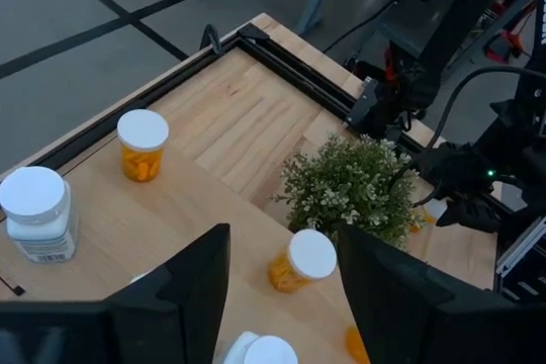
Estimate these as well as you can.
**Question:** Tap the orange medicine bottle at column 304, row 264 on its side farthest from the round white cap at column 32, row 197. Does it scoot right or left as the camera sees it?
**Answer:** left

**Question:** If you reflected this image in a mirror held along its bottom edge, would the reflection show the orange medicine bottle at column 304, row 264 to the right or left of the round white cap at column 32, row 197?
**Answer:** right

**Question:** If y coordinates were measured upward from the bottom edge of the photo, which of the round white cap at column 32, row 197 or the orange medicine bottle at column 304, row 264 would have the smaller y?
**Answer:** the orange medicine bottle

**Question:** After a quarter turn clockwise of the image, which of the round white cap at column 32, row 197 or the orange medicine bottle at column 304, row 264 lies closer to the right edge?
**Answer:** the round white cap

